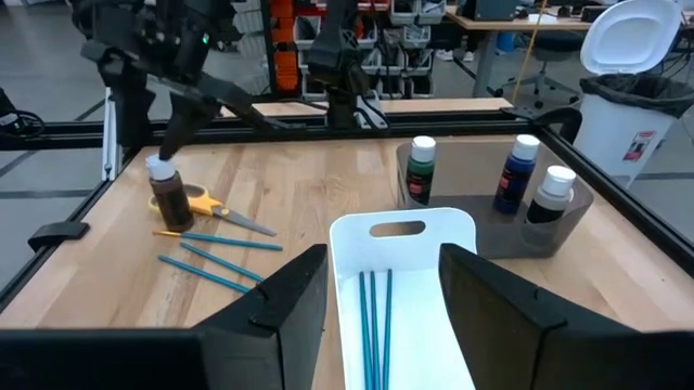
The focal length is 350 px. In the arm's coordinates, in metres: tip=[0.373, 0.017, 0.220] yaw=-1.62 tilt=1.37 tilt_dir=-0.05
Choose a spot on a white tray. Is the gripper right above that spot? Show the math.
White tray: pixel (402, 228)
Going straight down, the gripper lands: below the picture
Offset right in the picture ≈ 0.043 m
Offset up in the picture ≈ 0.217 m
Picture right, in the arm's axes = (cos(yaw), sin(yaw)) = (cos(-1.62), sin(-1.62)) = (-0.049, -0.999)
Picture up, in the arm's axes = (-sin(yaw), cos(yaw)) = (0.999, -0.049)
Move = offset right × picture right + offset up × picture up = 0.043 × (-0.049, -0.999) + 0.217 × (0.999, -0.049) = (0.215, -0.054) m
Target = tip + move = (0.373, 0.017) + (0.215, -0.054) = (0.588, -0.037) m
Length of the move = √(0.215² + (-0.054)²) = 0.222 m
Lined up (within 0.02 m)? 0.222 ≥ 0.02, so no
